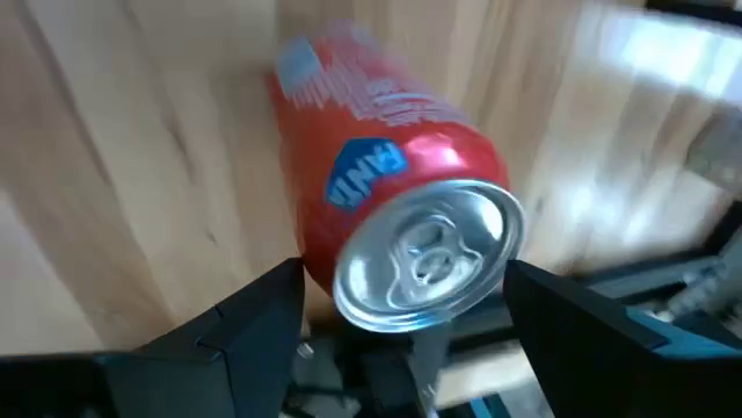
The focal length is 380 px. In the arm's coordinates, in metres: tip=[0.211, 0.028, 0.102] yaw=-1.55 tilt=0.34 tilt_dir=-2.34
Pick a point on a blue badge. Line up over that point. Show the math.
Blue badge: at (362, 168)
Going straight down, the gripper lands at: (413, 274)
Offset right in the image ≈ -0.013 m
Offset up in the image ≈ 0.034 m
Image right, in the arm's axes = (cos(yaw), sin(yaw)) = (cos(-1.55), sin(-1.55)) = (0.021, -1.000)
Image up, in the arm's axes = (-sin(yaw), cos(yaw)) = (1.000, 0.021)
Move = offset right × image right + offset up × image up = -0.013 × (0.021, -1.000) + 0.034 × (1.000, 0.021) = (0.034, 0.014) m
Goal = tip + move = (0.211, 0.028) + (0.034, 0.014) = (0.245, 0.042) m
Length of the move = √(0.034² + 0.014²) = 0.037 m
Lined up before the move (within 0.02 m)? 0.037 ≥ 0.02, so no
